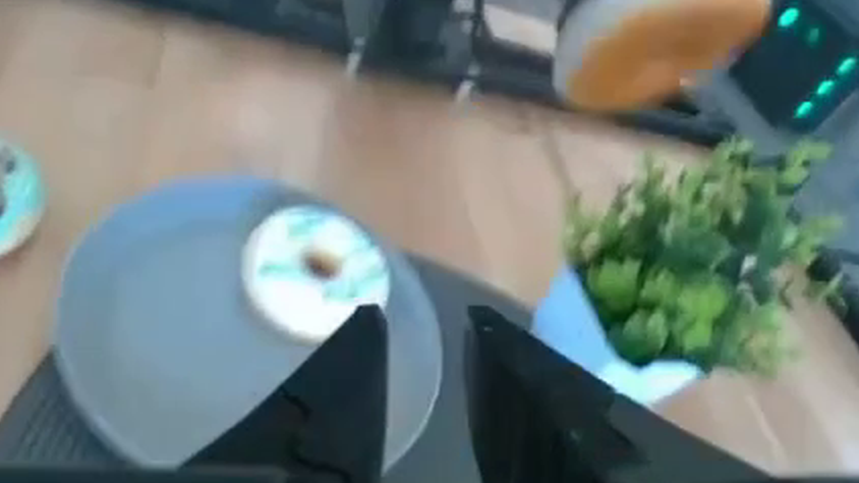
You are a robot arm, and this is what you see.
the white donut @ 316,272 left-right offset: Left: 3.2 cm.
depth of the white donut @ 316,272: 36.9 cm.
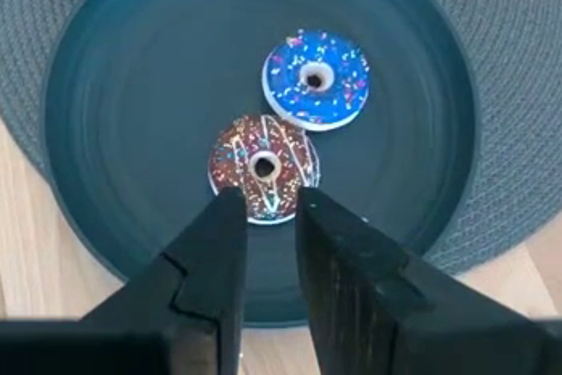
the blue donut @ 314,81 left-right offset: Right: 2.9 cm.
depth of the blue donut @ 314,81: 24.8 cm.
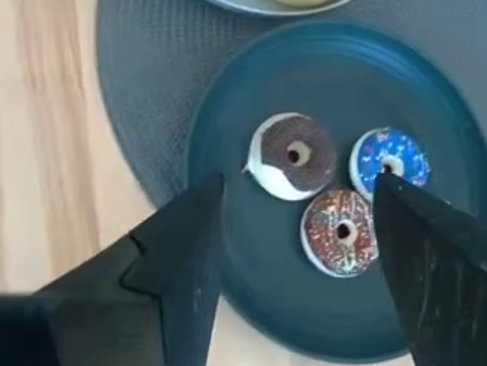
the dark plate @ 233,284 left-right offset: Left: 2.6 cm.
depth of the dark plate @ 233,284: 25.5 cm.
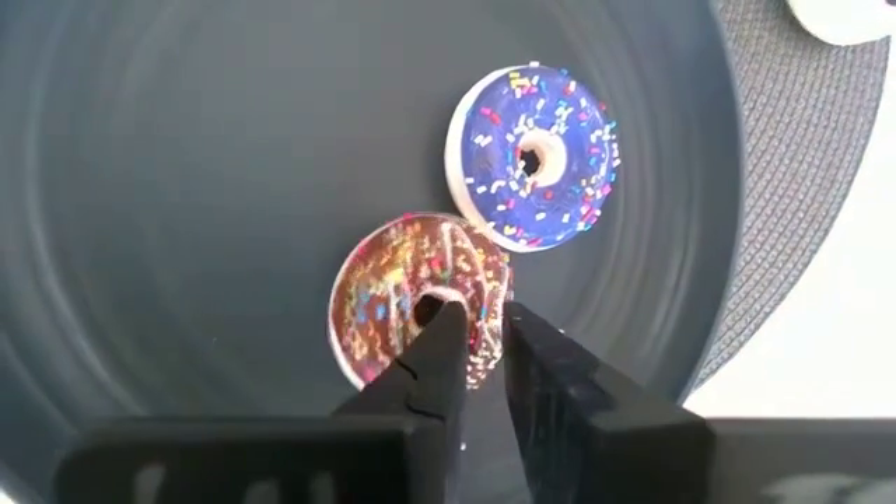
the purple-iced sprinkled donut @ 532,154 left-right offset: Right: 1.1 cm.
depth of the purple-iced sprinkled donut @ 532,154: 11.8 cm.
